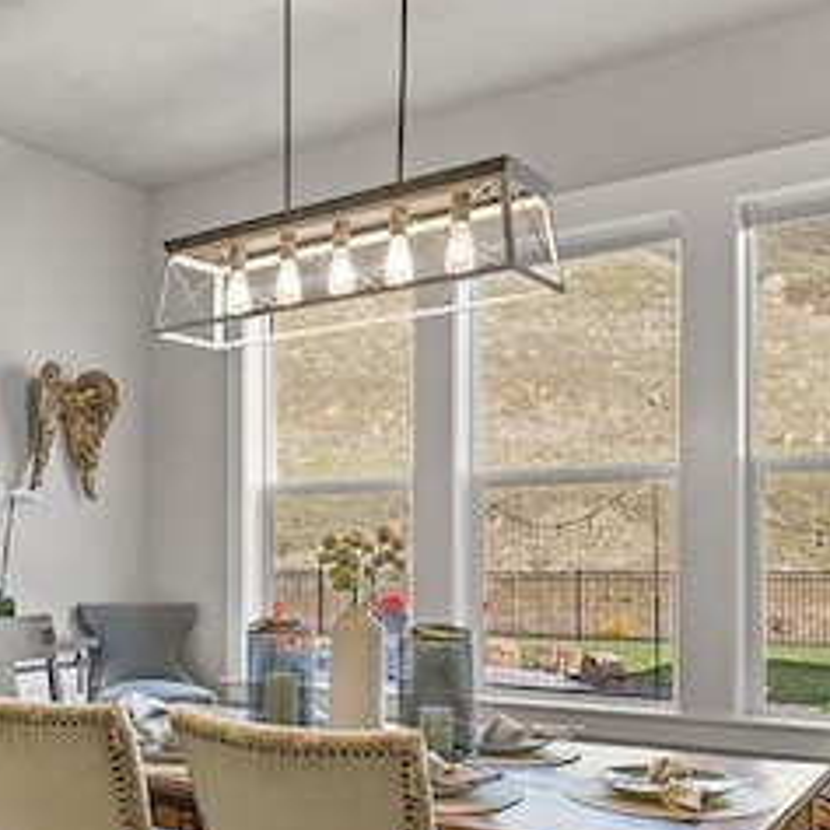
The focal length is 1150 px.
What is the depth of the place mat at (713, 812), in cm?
211.1
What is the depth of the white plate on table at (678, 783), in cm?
222.9
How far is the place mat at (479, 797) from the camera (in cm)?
216.2
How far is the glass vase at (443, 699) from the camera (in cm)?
256.6
